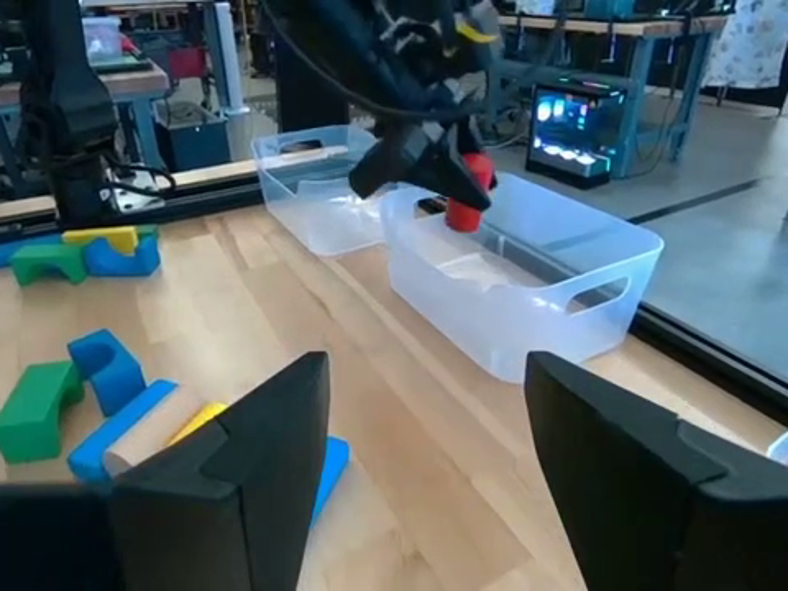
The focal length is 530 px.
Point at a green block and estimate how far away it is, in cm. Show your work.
Position in the image: (25, 426)
Edge pixels: (16, 462), (57, 362)
Span in pixels = √((57 − 16)² + (462 − 362)²) = 108 px
True span ≈ 6.6 cm
Distance from the camera = focal length × true span / span in pixels = 530 × 6.6 / 108 = 32.4 cm
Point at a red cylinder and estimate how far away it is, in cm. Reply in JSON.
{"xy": [463, 215], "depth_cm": 43.3}
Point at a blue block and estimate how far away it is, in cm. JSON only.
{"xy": [105, 363], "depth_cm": 36.7}
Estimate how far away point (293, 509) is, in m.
0.083
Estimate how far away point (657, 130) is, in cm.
355.0
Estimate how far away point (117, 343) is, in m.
0.370
